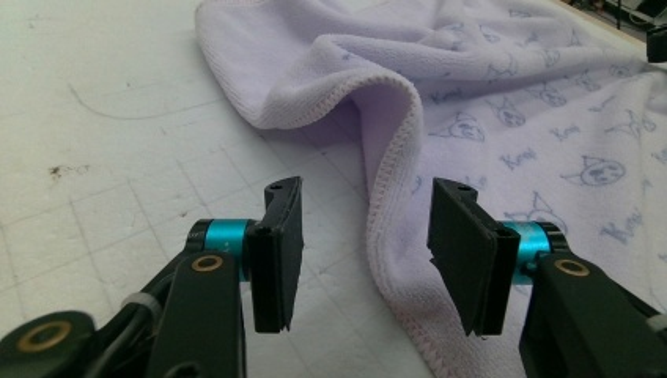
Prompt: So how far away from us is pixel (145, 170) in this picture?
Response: 13.8 cm

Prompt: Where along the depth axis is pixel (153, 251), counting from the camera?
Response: 11.7 cm

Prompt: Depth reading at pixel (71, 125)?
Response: 14.5 cm

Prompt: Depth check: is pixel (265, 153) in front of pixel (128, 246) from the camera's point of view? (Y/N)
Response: N

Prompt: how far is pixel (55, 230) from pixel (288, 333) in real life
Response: 8.6 cm

